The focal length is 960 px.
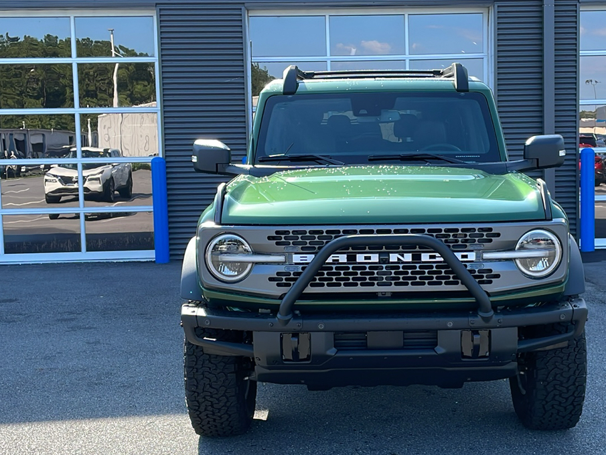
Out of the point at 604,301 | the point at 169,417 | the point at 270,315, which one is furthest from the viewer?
the point at 604,301

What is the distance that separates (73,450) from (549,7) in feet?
32.6

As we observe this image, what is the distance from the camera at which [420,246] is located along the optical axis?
425 cm

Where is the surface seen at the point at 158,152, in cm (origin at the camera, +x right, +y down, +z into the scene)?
(-197, -102, 1323)

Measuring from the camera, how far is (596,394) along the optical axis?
18.6 ft

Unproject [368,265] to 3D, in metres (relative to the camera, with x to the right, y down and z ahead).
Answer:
(0.29, 0.17, 4.27)

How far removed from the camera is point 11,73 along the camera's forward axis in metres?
13.2

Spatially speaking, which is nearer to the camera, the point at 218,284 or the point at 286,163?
the point at 218,284

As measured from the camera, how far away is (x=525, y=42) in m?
12.9

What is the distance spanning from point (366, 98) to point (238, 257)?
193cm

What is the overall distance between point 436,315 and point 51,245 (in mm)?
9997

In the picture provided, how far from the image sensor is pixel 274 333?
4225mm

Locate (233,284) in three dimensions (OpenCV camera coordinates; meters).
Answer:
(-0.31, 0.26, 4.36)

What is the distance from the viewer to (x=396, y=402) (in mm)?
5653

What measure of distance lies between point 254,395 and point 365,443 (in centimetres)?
72

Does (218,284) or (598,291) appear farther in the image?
(598,291)

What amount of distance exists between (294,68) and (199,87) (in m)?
7.00

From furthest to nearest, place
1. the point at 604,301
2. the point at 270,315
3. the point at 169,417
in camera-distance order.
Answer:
the point at 604,301
the point at 169,417
the point at 270,315

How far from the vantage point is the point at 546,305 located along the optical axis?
4.40 m

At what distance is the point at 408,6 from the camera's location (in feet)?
42.7

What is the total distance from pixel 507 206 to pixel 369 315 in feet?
2.68

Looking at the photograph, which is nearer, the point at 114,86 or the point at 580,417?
the point at 580,417

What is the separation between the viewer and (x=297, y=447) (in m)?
4.86
